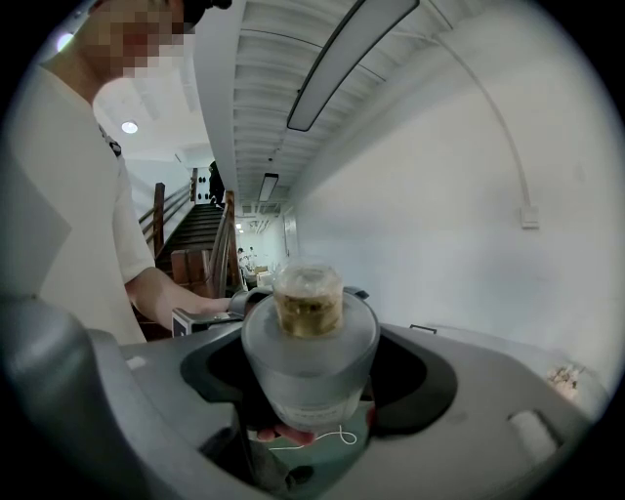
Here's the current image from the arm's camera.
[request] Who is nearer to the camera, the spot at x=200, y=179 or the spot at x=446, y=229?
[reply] the spot at x=446, y=229
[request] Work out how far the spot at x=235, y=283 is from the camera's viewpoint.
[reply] about 2.45 m
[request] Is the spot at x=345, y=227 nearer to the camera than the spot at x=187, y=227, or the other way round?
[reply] the spot at x=345, y=227
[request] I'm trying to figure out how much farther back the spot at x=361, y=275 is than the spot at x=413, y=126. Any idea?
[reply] about 0.67 m
